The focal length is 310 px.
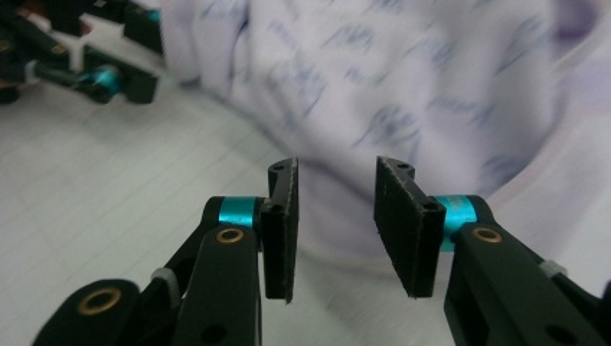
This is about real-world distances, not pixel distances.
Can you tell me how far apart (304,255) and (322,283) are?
16 millimetres

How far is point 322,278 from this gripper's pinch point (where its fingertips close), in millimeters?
54

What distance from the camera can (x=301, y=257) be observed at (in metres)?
0.152

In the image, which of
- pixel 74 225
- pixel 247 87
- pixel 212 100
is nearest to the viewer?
pixel 74 225

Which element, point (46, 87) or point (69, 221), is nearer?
point (69, 221)

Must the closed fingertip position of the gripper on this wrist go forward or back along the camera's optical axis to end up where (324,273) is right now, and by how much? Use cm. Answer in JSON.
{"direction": "forward", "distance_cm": 3.4}

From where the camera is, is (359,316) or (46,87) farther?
(46,87)

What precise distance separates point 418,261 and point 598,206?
150 millimetres

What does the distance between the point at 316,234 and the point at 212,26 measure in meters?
0.148

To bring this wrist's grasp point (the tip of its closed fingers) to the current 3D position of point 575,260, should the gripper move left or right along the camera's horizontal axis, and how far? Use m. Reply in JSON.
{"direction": "right", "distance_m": 0.111}

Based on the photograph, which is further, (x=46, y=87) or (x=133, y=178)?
(x=46, y=87)

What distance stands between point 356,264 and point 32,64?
0.691 feet

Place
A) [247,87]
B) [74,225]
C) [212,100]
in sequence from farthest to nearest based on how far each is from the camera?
[212,100] > [247,87] > [74,225]

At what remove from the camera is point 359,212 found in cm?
16.3

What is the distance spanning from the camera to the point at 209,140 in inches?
7.96

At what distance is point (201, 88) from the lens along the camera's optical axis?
0.770 feet

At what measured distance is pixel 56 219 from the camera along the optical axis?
17.2cm

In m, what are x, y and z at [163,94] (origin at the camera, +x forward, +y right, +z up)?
(0.234, -0.106, 0.058)

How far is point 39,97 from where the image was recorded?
0.793 ft

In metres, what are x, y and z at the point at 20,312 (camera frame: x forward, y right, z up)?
(0.143, -0.130, -0.064)

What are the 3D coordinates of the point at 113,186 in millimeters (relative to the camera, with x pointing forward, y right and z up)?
(184, -113, -8)

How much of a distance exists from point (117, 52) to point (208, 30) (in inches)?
4.93

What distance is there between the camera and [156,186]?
182 millimetres

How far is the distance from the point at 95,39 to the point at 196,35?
15.2cm

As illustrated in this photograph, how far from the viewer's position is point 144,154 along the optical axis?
198 millimetres

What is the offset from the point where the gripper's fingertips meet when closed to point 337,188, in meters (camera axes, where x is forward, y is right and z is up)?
(0.054, 0.009, -0.002)

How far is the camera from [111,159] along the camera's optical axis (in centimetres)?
19.8
